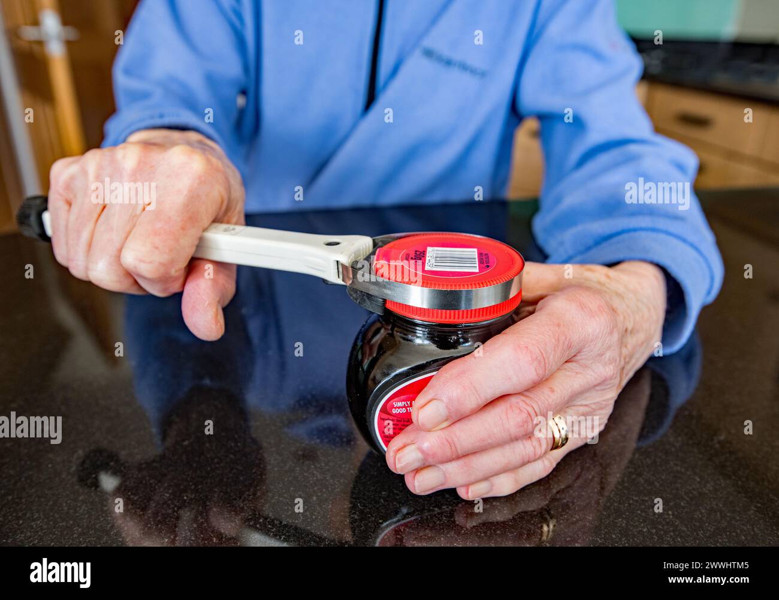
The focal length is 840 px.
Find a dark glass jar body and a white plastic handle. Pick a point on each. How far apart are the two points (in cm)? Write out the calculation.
Dark glass jar body: at (404, 366), depth ~ 34.1 cm
White plastic handle: at (275, 248), depth ~ 37.8 cm
Offset across the image ~ 7.7 cm
Depth offset = 37.8 - 34.1 = 3.7 cm
Distance = sqrt(offset across the image**2 + depth offset**2) = sqrt(7.7**2 + 3.7**2) = 8.5 cm
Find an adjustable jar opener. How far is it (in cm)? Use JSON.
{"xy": [316, 262], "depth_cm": 37.3}
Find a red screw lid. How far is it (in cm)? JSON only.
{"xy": [449, 272], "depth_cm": 34.0}
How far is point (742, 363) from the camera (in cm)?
46.3
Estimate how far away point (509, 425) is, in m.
0.349
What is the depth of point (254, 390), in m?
0.435
